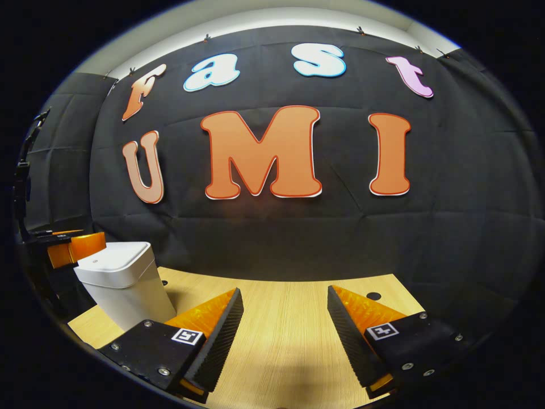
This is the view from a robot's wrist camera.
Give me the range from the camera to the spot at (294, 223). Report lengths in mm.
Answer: 516 mm.
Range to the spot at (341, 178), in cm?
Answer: 46 cm.
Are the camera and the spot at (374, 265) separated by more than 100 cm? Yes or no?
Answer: No.
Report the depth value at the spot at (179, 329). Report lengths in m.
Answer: 0.07 m.
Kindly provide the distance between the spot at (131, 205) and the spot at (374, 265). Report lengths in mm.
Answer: 979 mm.
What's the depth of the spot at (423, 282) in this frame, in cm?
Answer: 50 cm.
